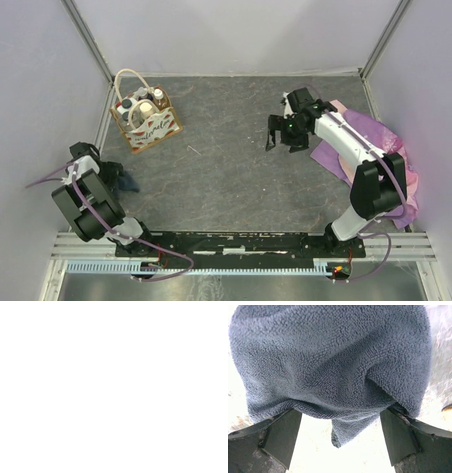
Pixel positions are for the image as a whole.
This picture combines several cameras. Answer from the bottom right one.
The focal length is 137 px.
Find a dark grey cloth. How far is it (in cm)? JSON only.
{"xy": [333, 361], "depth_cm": 9.7}
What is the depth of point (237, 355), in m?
0.089
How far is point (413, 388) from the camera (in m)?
0.103
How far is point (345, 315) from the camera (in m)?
0.082
